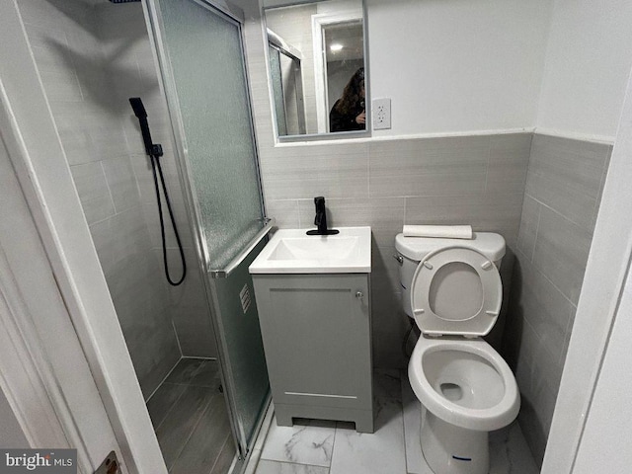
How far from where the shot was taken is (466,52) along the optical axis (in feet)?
4.56

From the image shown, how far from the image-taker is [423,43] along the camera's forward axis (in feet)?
4.61

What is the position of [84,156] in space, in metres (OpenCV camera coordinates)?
(-1.03, -0.36, 1.46)

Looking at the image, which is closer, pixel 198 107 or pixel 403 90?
pixel 198 107

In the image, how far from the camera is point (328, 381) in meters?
1.54

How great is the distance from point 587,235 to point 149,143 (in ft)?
6.09

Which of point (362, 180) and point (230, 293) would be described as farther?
point (362, 180)

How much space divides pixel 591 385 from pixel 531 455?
1.36 m

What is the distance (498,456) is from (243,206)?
5.23 feet

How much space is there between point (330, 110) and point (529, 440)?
5.77ft

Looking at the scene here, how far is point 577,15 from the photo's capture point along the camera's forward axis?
3.67 ft

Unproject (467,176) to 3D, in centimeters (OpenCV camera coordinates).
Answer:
(71, -28, 154)

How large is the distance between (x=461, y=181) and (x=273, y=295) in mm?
1023

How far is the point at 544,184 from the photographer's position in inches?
52.2

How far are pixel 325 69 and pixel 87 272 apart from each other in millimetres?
1398

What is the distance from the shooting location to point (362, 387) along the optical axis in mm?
1513

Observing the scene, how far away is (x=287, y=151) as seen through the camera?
1.64 meters

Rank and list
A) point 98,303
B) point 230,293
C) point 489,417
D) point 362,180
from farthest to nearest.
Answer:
point 362,180, point 230,293, point 489,417, point 98,303

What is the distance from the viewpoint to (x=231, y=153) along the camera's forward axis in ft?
4.68

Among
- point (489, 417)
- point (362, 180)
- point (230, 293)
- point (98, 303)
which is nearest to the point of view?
point (98, 303)

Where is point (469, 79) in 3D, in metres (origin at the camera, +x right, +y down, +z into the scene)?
(0.66, -0.68, 1.42)

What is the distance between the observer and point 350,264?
4.32ft

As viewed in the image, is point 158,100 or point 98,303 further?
point 158,100
